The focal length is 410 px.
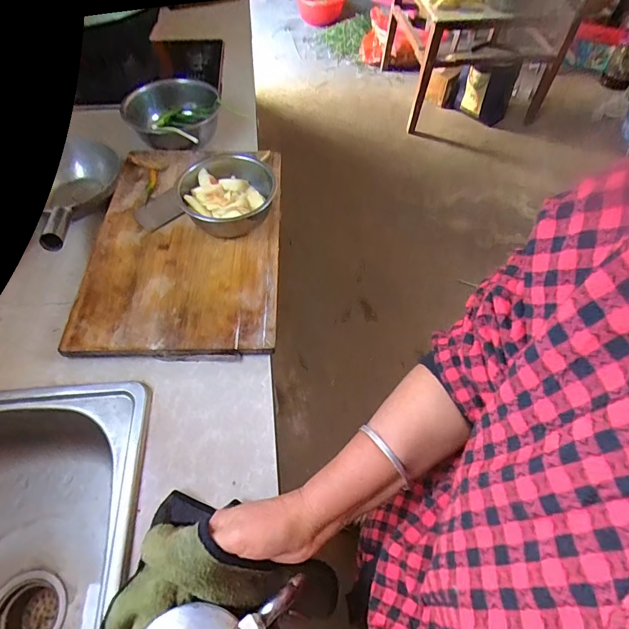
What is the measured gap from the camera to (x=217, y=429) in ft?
1.795

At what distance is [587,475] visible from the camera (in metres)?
0.171

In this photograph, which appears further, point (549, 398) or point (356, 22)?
point (356, 22)

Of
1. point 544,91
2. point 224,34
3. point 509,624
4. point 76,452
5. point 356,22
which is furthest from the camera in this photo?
point 356,22

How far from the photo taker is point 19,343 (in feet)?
2.029

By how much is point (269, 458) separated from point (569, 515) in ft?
1.329

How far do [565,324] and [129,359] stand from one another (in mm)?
576

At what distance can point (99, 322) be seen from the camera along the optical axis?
24.22 inches

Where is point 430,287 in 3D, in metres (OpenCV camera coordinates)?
(0.512, -0.117, 1.801)

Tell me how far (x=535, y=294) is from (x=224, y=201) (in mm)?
588

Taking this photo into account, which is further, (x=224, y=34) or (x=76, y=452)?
(x=224, y=34)

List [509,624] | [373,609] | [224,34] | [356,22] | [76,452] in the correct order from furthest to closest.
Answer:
1. [356,22]
2. [224,34]
3. [76,452]
4. [373,609]
5. [509,624]

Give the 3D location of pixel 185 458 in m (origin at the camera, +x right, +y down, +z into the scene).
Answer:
(-0.167, 0.186, 0.528)

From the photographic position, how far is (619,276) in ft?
0.548

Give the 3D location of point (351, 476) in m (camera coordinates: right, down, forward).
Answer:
(0.030, 0.132, 0.334)

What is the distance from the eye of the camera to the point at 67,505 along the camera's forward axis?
63.0cm

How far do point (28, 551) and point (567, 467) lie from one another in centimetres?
73.8

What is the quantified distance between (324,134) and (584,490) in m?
2.179

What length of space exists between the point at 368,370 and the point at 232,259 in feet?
4.127

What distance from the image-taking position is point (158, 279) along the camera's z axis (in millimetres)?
659

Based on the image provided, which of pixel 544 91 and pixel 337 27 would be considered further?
pixel 337 27

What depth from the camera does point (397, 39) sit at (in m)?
2.068

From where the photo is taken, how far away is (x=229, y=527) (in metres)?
0.324
